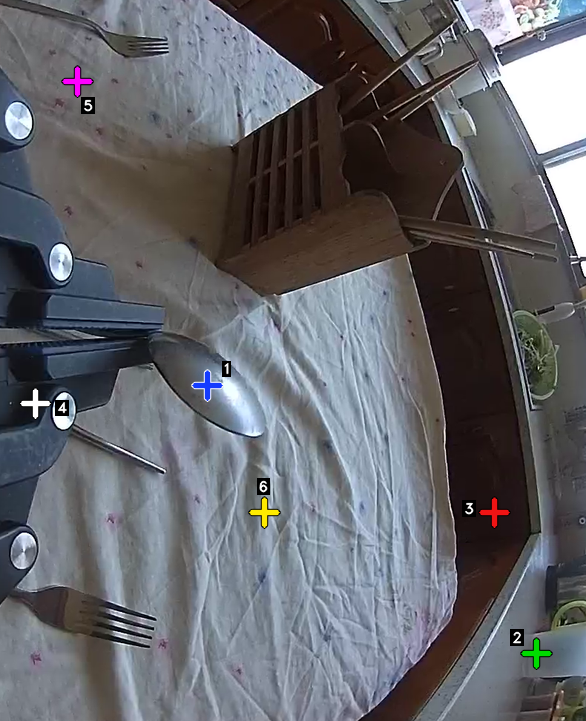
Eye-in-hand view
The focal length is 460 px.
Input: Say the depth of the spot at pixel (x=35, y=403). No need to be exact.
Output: 7 cm.
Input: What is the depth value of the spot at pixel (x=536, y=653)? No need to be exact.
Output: 74 cm.
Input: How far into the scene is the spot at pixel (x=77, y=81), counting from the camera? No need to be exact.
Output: 25 cm.
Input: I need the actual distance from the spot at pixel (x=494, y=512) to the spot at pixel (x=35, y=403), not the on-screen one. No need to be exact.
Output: 132 cm.
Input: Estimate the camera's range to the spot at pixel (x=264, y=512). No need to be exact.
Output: 32 cm.
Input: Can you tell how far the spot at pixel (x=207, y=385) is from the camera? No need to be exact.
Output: 10 cm.
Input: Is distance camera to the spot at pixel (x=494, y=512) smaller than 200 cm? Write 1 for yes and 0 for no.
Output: 1
